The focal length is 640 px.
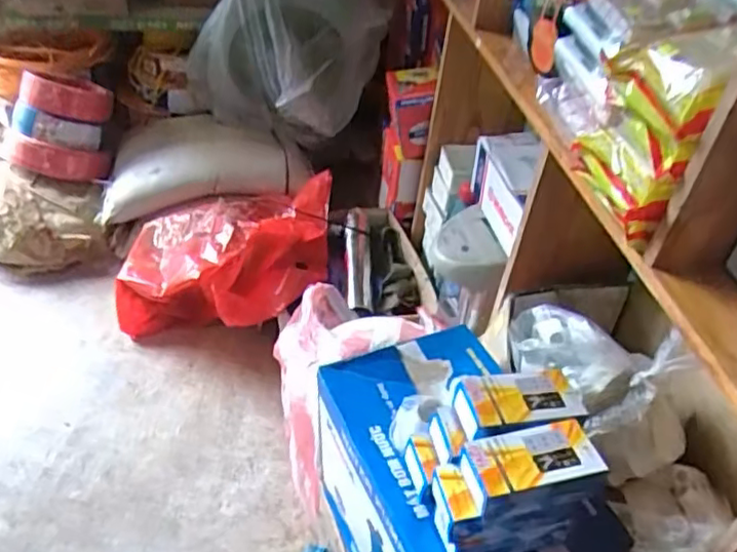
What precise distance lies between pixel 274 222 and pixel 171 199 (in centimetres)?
28.5

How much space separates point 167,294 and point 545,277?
73.0 cm

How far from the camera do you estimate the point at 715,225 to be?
58.0cm

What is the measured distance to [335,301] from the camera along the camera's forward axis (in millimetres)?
1210

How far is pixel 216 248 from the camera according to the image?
125.0 cm

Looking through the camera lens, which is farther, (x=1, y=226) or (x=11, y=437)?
(x=1, y=226)

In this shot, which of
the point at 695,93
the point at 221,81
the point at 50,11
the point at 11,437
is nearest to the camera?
the point at 695,93

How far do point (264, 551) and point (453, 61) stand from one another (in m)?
0.88

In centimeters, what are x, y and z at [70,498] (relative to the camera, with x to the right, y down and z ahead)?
(-49.5, 36.9, 107.0)

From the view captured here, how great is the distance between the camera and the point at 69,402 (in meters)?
1.21

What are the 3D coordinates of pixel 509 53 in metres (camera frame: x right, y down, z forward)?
(0.215, -0.338, 0.980)

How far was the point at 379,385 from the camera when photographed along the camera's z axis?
2.391 feet

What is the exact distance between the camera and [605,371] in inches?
28.59

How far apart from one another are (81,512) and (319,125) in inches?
36.89

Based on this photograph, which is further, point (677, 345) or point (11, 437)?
point (11, 437)

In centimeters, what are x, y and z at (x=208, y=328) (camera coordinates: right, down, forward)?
(-32.4, 10.7, 130.6)

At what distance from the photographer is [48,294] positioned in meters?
1.37

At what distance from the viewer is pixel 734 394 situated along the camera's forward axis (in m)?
0.50

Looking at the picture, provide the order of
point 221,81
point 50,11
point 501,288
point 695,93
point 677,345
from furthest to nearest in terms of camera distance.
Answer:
1. point 221,81
2. point 50,11
3. point 501,288
4. point 677,345
5. point 695,93

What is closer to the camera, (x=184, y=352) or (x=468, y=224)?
(x=468, y=224)

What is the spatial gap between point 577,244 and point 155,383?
815 millimetres

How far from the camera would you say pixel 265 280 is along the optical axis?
126.7cm

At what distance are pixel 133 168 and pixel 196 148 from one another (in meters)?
0.14
